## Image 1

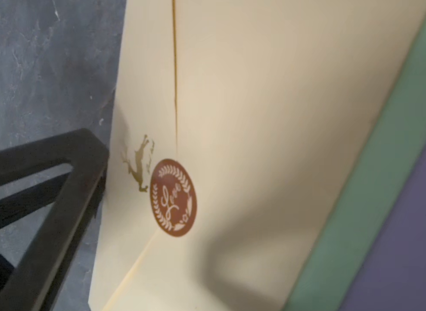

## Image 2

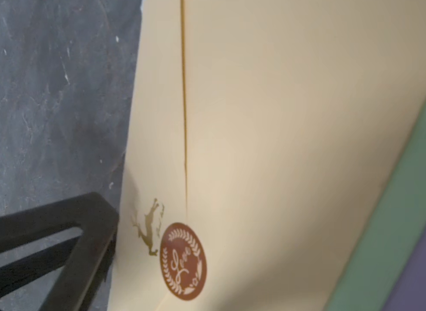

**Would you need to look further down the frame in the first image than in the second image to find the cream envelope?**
no

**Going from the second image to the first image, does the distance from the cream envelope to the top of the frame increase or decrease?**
decrease

